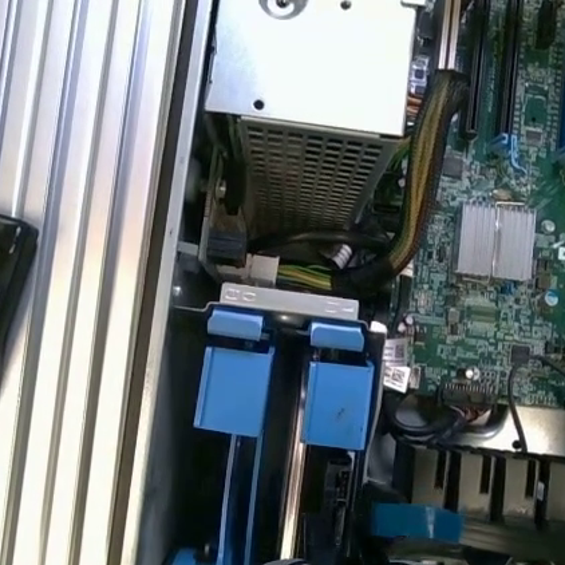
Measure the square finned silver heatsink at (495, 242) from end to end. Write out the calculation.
Physical size ≈ 4.4 cm
Endpoints: (493, 277), (499, 204)
Apparent size = √((499 − 493)² + (277 − 204)²) = 73 px
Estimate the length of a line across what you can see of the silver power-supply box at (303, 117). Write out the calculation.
Physical size ≈ 5.2 cm
Endpoints: (234, 117), (403, 117)
Apparent size = 403 − 234 = 169 px
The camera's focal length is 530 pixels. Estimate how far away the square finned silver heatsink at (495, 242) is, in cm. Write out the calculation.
Distance from the camera = focal length × physical size / apparent size = 530 × 4.4 / 73 = 31.9 cm
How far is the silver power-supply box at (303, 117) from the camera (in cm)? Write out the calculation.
Distance from the camera = focal length × physical size / apparent size = 530 × 5.2 / 169 = 16.3 cm
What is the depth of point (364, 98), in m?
0.162
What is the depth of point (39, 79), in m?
0.328
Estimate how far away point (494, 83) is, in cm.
31.5
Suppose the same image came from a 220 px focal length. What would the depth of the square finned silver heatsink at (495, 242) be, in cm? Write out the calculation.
Distance from the camera = focal length × physical size / apparent size = 220 × 4.4 / 73 = 13.3 cm
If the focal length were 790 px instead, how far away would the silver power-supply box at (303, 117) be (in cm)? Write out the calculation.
Distance from the camera = focal length × physical size / apparent size = 790 × 5.2 / 169 = 24.3 cm
